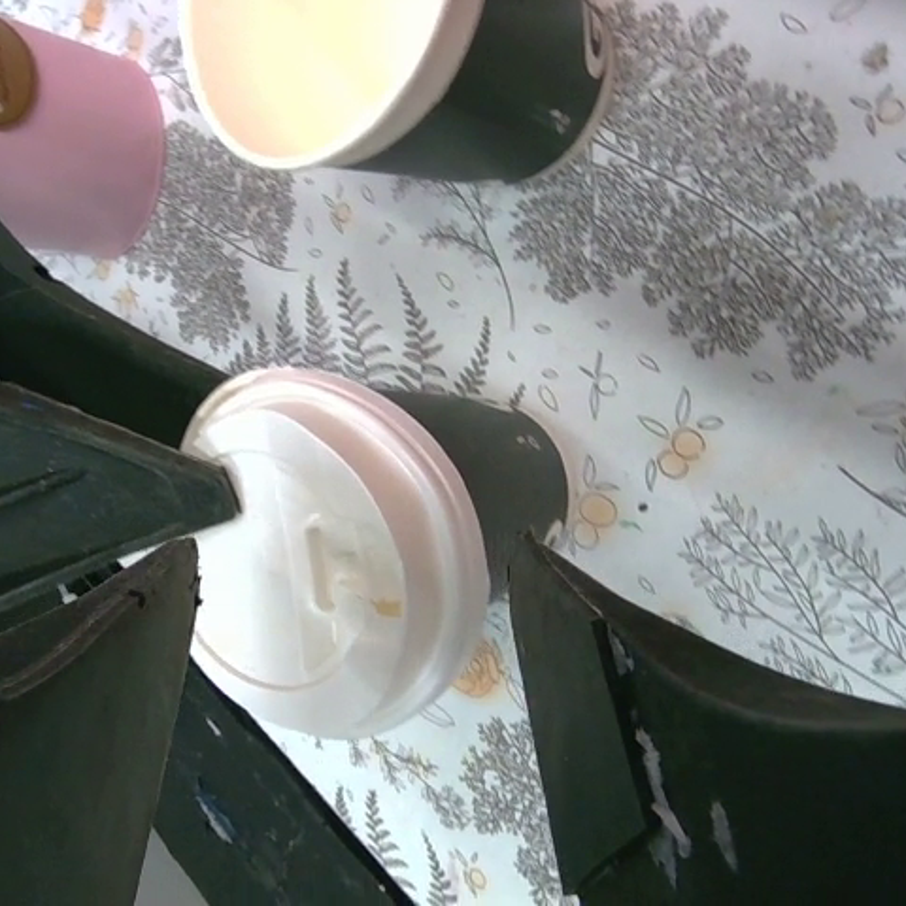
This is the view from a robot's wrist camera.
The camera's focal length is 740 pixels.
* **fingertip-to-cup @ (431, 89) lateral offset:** 16 mm to the right
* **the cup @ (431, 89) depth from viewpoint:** 157 mm
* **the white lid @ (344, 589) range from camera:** 163 mm
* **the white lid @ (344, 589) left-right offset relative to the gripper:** 2 mm to the left
